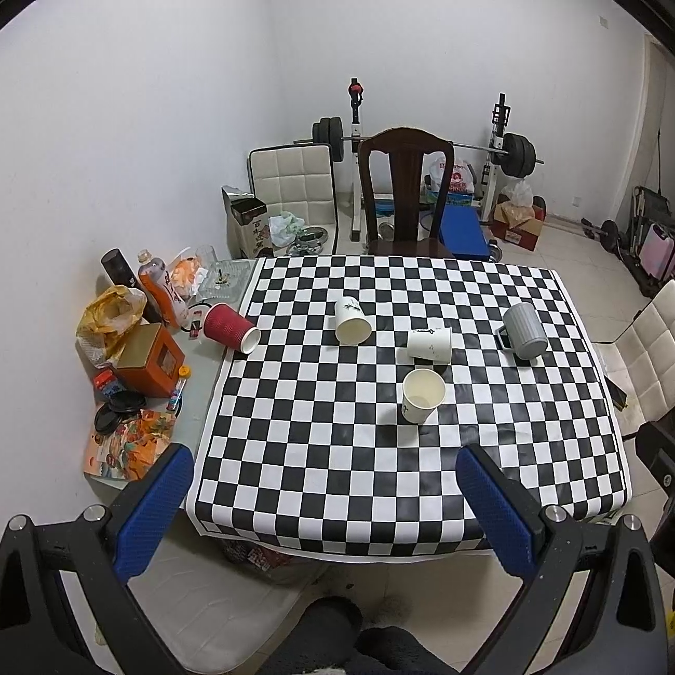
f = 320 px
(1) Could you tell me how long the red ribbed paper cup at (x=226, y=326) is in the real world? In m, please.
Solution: 0.129 metres
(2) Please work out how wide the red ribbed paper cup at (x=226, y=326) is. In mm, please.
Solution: 71 millimetres
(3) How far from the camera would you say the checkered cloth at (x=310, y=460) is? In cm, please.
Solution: 52.1 centimetres
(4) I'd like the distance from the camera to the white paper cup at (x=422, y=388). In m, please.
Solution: 0.492 metres
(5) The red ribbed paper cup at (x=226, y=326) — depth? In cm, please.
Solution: 63.4 centimetres
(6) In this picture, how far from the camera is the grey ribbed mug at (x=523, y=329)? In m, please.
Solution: 0.563 metres
